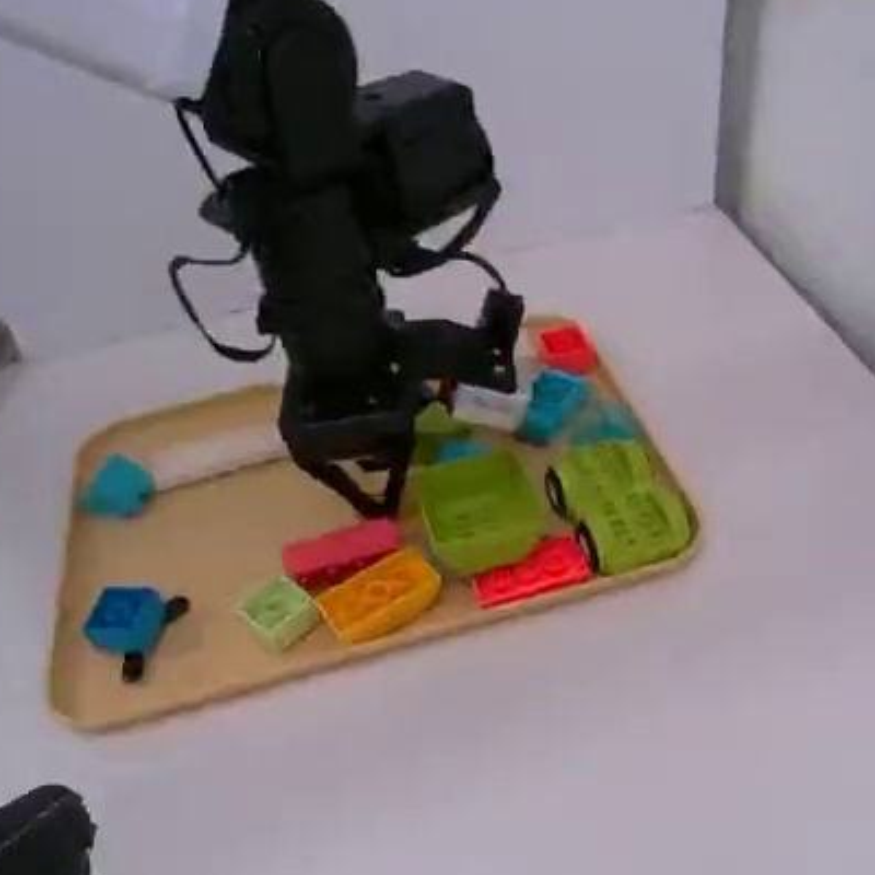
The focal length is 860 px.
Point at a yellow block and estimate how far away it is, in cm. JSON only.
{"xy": [383, 598], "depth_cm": 46.8}
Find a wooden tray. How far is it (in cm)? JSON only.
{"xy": [208, 539], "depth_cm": 54.5}
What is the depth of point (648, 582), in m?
0.487
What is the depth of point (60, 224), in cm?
66.4
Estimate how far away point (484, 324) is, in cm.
47.9
